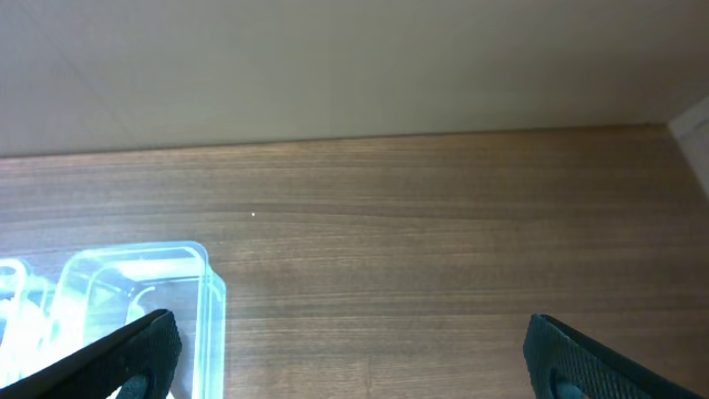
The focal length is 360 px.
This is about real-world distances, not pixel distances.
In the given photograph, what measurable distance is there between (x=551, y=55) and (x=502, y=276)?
0.260m

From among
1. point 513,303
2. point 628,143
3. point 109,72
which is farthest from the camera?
point 628,143

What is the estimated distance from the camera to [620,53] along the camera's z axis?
15.82 inches

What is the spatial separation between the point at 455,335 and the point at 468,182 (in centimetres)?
20.1

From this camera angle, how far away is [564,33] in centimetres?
36.8

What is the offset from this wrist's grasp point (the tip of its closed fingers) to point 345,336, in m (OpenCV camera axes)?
(-0.007, 0.120, 0.307)

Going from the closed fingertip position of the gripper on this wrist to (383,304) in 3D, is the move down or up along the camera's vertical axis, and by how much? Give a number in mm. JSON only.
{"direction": "down", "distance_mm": 89}

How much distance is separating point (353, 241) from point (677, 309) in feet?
1.302

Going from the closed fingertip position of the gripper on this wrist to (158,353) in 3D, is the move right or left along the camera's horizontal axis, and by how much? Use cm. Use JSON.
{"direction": "left", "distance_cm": 4.6}

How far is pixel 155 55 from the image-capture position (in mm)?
353

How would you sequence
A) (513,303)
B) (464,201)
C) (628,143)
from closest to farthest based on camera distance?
(513,303), (464,201), (628,143)

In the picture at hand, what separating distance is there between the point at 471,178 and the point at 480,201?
0.034 m

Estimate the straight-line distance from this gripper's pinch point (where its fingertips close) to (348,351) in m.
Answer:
0.329

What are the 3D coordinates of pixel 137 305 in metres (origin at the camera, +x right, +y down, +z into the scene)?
(-0.244, 0.122, 0.407)

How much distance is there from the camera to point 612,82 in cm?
44.8

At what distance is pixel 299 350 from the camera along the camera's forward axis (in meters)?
0.393

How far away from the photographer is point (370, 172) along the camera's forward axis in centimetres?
49.1

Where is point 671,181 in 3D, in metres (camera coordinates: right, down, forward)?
(0.455, -0.024, 0.505)

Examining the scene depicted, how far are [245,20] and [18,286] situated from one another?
1.309 ft

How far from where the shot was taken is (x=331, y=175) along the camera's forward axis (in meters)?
0.488

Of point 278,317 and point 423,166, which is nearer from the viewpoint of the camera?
point 278,317

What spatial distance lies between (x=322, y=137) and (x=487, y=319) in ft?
1.034

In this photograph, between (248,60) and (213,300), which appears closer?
(248,60)

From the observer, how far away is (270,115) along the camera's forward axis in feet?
1.494

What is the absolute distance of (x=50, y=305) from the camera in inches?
15.86

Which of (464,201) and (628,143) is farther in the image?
(628,143)

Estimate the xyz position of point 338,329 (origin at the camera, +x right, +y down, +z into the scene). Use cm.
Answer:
(-1.4, 14.8, 40.4)
